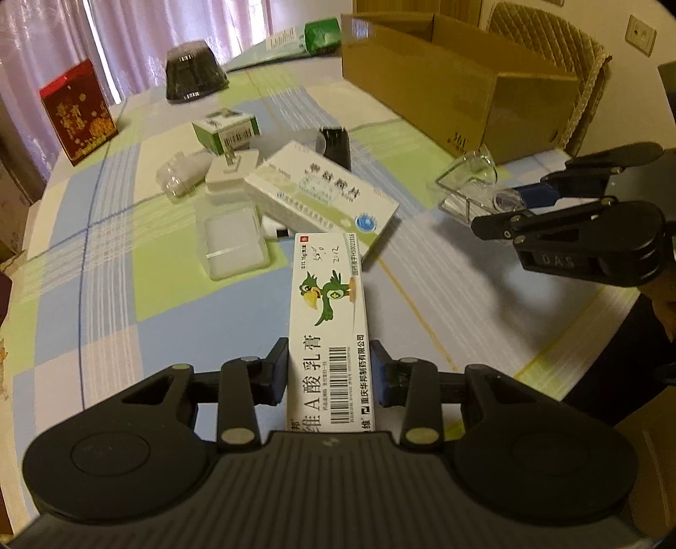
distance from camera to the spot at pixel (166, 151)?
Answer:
38.4 centimetres
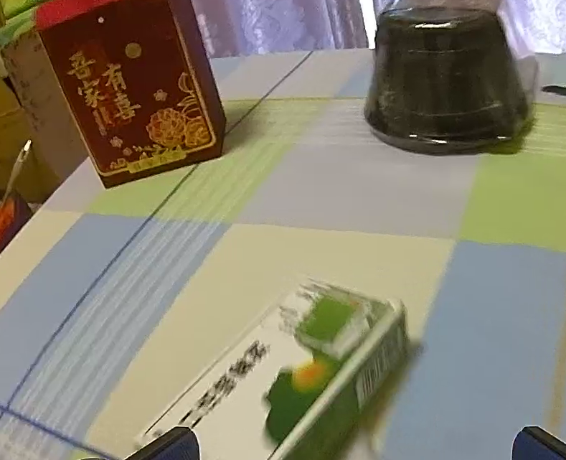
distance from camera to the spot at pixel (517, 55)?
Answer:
34.7 centimetres
